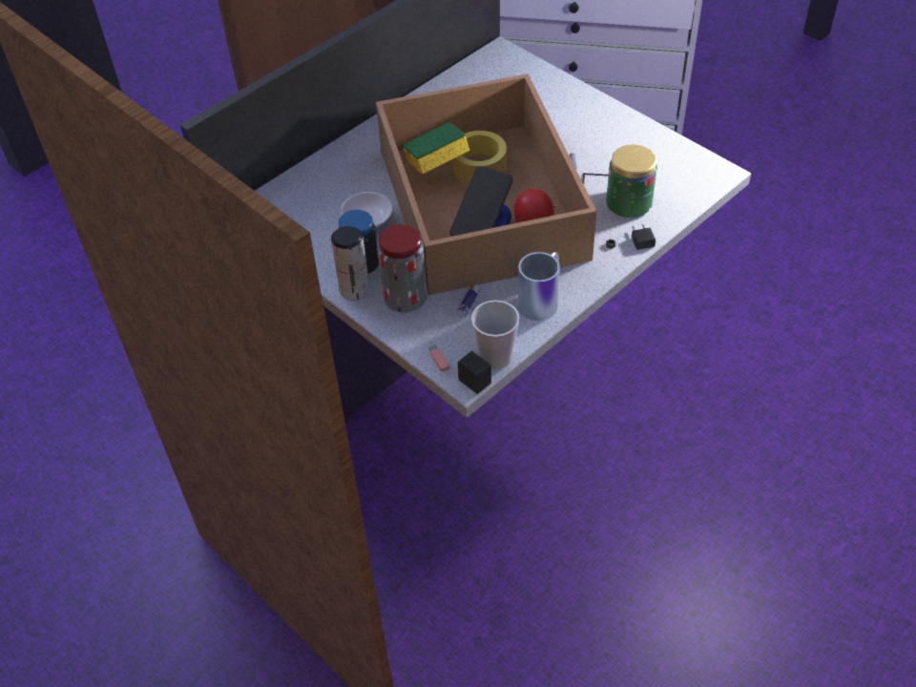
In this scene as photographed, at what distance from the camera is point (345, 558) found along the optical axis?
72.56 inches

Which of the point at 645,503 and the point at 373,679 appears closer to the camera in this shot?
the point at 373,679

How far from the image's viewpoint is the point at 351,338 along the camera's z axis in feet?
8.791

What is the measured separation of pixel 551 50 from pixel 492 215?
139.0 centimetres

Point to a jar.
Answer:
(631, 180)

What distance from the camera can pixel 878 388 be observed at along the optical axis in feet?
9.423

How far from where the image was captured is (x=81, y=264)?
3254 mm

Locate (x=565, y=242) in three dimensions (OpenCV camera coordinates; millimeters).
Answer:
(186, -174, 1943)

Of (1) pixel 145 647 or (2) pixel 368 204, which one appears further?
(1) pixel 145 647

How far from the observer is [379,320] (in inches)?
75.62

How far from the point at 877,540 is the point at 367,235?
4.771 feet

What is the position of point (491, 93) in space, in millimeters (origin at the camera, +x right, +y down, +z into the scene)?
(65, -480, 2157)

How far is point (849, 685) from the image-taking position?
7.777 feet

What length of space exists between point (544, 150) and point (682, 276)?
3.747 ft

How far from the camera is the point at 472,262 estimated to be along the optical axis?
192.1 cm

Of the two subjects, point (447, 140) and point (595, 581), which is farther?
point (595, 581)

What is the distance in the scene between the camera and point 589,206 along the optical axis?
75.27 inches

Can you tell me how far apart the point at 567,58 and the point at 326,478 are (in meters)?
1.948
